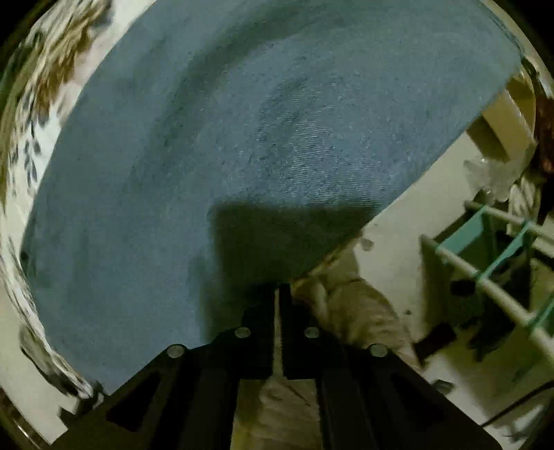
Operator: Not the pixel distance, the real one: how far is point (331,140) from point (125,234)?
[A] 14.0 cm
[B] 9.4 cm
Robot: A
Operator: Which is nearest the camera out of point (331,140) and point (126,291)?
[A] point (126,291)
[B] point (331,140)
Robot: B
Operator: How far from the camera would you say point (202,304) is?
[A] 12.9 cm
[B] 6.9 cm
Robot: A
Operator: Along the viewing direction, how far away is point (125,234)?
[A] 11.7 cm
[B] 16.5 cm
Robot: A
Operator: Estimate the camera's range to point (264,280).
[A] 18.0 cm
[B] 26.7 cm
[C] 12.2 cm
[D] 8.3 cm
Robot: C
